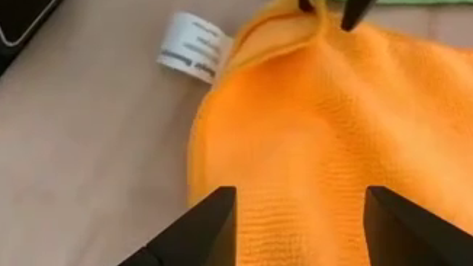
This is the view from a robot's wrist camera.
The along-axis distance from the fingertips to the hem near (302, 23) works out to 0.080 m.
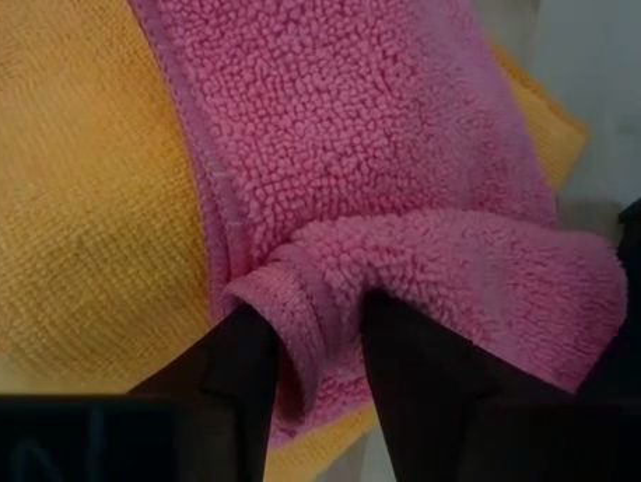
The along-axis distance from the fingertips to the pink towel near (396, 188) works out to 0.015 m.
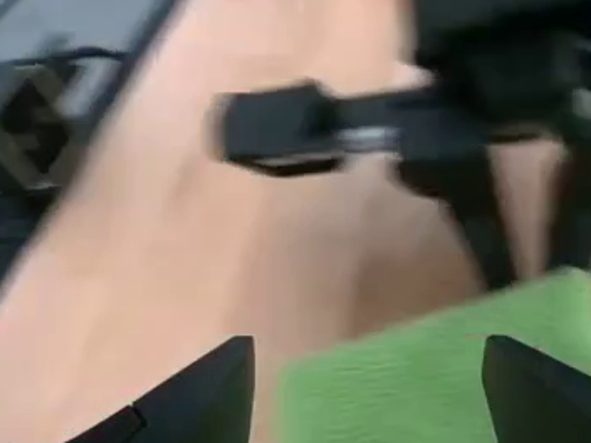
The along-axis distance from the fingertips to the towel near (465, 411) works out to 0.019 m.
